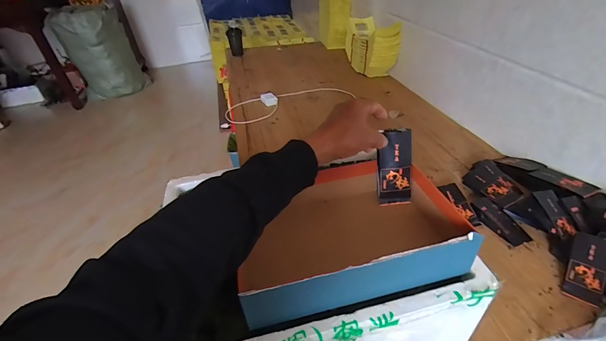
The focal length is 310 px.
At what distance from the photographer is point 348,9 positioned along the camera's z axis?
5.753ft

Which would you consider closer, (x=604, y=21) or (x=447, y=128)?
(x=604, y=21)

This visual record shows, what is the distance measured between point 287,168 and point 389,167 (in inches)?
7.81

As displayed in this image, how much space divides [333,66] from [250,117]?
621 mm

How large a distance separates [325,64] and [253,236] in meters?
1.391

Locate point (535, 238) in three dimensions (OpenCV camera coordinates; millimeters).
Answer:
(491, 142, 644)

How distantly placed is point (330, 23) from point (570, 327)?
168.8 cm

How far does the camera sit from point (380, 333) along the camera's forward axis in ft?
1.272

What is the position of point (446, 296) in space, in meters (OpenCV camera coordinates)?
(0.182, 0.160, 0.388)

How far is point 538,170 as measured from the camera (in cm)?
75.9

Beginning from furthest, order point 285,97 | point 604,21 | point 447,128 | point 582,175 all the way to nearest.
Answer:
point 285,97
point 447,128
point 582,175
point 604,21

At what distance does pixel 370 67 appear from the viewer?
139.2cm

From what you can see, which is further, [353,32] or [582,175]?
[353,32]

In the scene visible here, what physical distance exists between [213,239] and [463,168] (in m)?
0.748

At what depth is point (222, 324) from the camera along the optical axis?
1.309 feet

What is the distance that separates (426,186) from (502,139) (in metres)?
0.580

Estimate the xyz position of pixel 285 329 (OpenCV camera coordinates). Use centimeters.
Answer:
(-2.1, 19.1, 36.9)

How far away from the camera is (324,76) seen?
147.9 cm

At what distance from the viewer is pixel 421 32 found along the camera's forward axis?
1131 millimetres

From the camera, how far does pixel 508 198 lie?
2.325 feet

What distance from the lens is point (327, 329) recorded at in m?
0.365

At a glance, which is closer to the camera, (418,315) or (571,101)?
(418,315)

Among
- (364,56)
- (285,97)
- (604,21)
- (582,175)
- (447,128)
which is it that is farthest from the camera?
(364,56)
